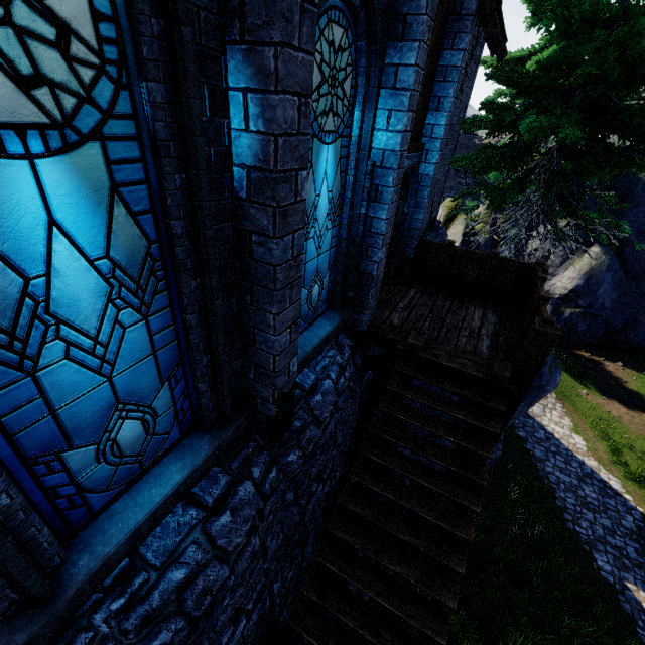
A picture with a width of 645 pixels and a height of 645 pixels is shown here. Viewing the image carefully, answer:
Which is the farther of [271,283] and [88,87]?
[271,283]

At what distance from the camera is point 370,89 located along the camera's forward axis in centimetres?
403

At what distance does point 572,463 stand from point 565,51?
50.0 feet

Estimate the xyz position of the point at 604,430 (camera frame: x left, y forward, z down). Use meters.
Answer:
(-13.48, 15.44, 5.19)

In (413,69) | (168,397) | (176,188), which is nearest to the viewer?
(176,188)

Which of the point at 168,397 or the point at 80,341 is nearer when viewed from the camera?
the point at 80,341

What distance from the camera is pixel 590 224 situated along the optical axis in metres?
7.50

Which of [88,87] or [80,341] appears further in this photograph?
[80,341]

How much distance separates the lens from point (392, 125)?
177 inches

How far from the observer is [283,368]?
3494 mm

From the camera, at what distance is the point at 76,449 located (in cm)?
218

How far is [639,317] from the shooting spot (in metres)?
21.1

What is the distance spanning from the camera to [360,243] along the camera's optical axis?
537 centimetres

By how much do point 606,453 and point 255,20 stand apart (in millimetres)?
19528

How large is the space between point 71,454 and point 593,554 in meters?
15.4

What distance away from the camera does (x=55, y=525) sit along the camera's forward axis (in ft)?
7.32

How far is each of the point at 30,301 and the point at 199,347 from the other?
4.15ft

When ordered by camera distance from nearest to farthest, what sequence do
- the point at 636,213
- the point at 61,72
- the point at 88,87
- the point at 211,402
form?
the point at 61,72 → the point at 88,87 → the point at 211,402 → the point at 636,213

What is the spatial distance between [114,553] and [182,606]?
40.0 inches

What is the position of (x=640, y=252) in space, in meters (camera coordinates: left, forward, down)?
(-20.37, 20.66, -4.49)

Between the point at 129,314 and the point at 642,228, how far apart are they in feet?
95.4

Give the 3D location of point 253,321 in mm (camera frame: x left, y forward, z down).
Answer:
(685, 3201, -5)

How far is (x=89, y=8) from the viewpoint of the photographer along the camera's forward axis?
1.51m
